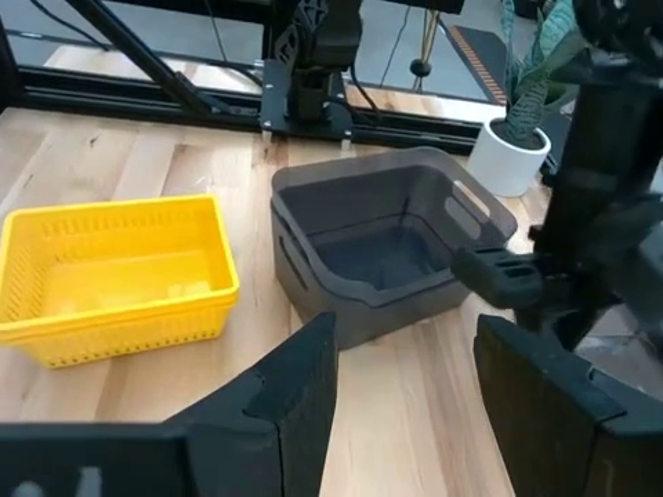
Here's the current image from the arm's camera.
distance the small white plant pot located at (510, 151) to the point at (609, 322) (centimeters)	24
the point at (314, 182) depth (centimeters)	42
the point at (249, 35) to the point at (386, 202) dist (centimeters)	57
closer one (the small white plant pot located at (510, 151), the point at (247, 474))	point at (247, 474)
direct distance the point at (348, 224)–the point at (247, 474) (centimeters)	43
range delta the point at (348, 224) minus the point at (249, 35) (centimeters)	-39
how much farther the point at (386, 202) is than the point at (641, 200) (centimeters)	23
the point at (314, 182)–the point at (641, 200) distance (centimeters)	26
